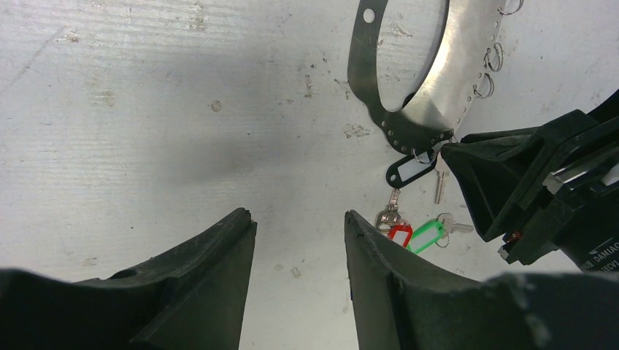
- Distance, the surface at [277, 71] to the surface at [131, 118]? In centimeters, please. Leave out the unit.
= 9.1
- Distance, the surface at [63, 32] to the surface at [287, 319]? In centimeters, please. Leave out the unit.
= 25.0
- Distance, the surface at [487, 166] to the surface at [268, 73]? In centimeters, please. Leave out the unit.
= 15.3
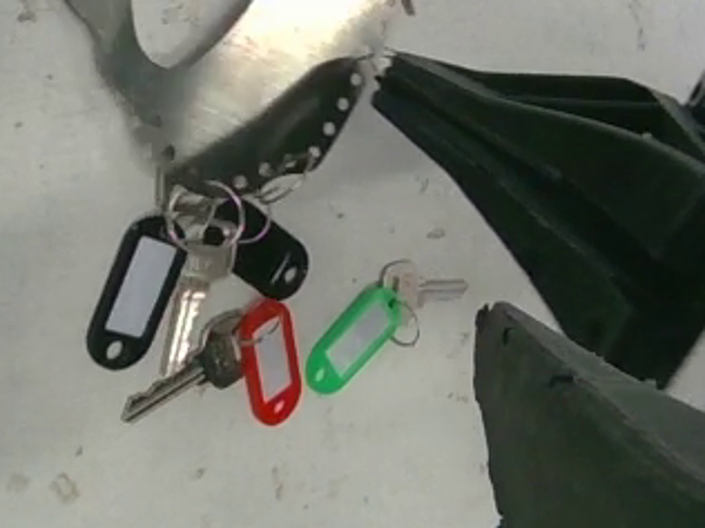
- Distance, the surface at [146, 466] to the surface at [335, 203]? In centimeters, please. Leave out the unit.
= 11.1
- Distance, the surface at [54, 370] to the surface at [460, 174]? In centimeters, please. Leave out the unit.
= 13.1
- Distance, the surface at [489, 243] to the surface at [545, 506]? In centimeters, please. Leave out the unit.
= 30.5
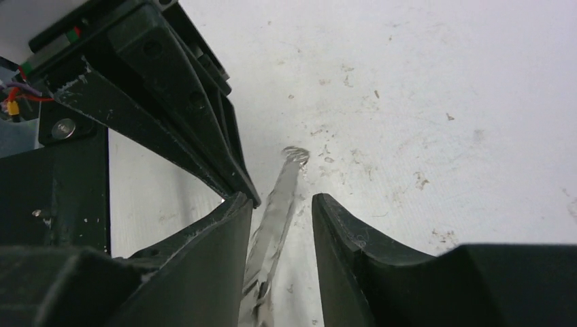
- Distance, the surface at [423, 206] to the surface at [103, 224]? In centimeters, please. Leave out the unit.
= 35.6
- Distance, the surface at [331, 308] to the surface at [394, 146]? In centimeters, please. Leave out the unit.
= 27.5
- Distance, the surface at [356, 83] to the surface at [198, 95]? In centimeters, please. Leave out the unit.
= 28.4
